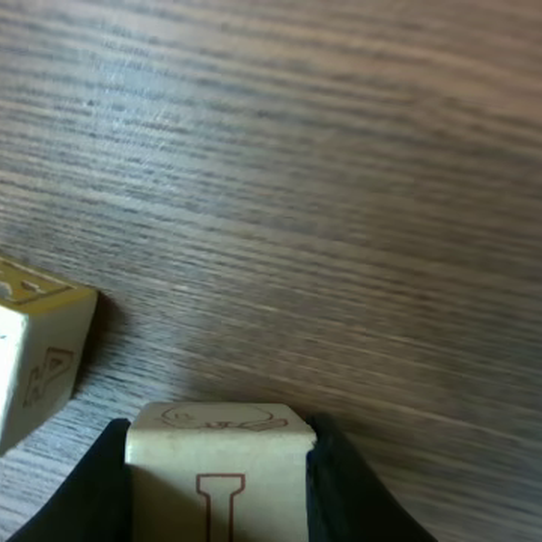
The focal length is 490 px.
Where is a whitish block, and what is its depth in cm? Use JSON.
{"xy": [216, 452], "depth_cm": 7.6}
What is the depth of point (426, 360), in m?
0.10
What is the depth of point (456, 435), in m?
0.10
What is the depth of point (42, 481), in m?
0.12
